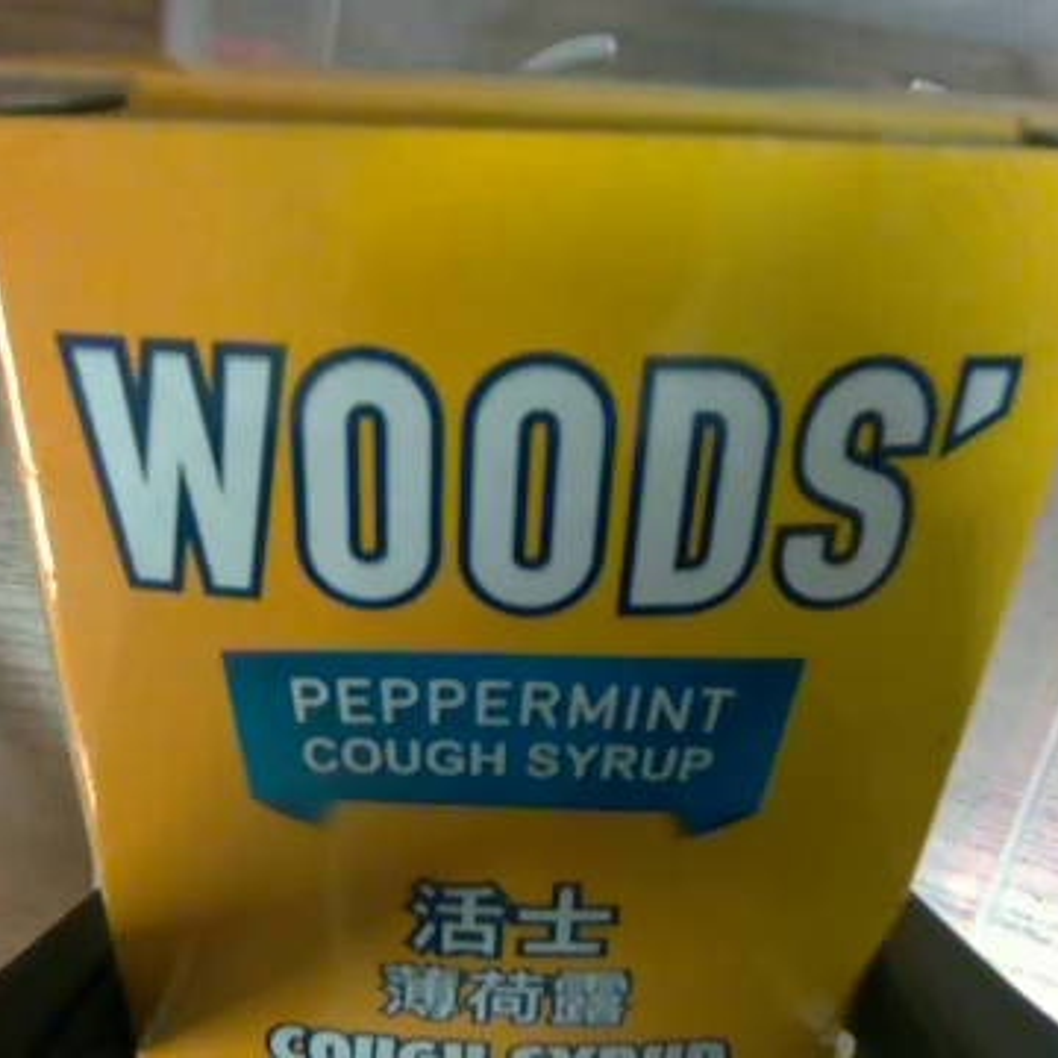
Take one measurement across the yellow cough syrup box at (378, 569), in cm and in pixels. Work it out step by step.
Actual size ≈ 5.5 cm
Edge pixels: (40, 556), (1006, 595)
Size in pixels = √((1006 - 40)² + (595 - 556)²) = 967 px
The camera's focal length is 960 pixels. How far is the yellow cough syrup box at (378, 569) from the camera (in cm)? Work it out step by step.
Depth = focal length × actual size / size in pixels = 960 × 5.5 / 967 = 5.5 cm
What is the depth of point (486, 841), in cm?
6.1
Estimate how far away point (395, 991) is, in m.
0.07
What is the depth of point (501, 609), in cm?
5.3
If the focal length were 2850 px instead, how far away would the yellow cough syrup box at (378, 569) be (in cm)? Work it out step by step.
Depth = focal length × actual size / size in pixels = 2850 × 5.5 / 967 = 16.2 cm
